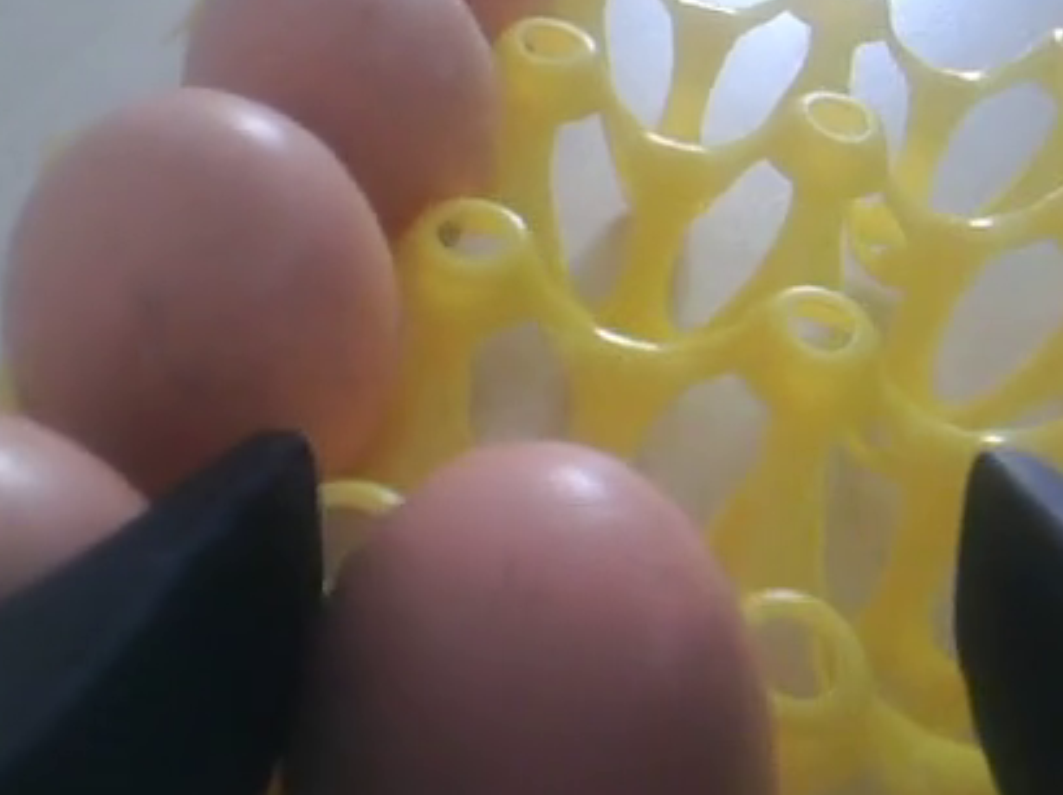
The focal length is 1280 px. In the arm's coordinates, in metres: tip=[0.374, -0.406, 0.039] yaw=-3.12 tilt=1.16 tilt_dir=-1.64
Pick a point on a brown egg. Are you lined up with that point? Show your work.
Brown egg: at (526, 689)
Where the gripper would land if lowered vertically: (681, 578)
Offset right in the picture ≈ -0.014 m
Offset up in the picture ≈ -0.019 m
Picture right, in the arm's axes = (cos(yaw), sin(yaw)) = (cos(-3.12), sin(-3.12)) = (-1.000, -0.022)
Picture up, in the arm's axes = (-sin(yaw), cos(yaw)) = (0.022, -1.000)
Move = offset right × picture right + offset up × picture up = -0.014 × (-1.000, -0.022) + (-0.019) × (0.022, -1.000) = (0.014, 0.019) m
Goal = tip + move = (0.374, -0.406) + (0.014, 0.019) = (0.388, -0.387) m
Distance to move = √(0.014² + 0.019²) = 0.024 m
Lined up (within 0.02 m)? 0.024 ≥ 0.02, so no
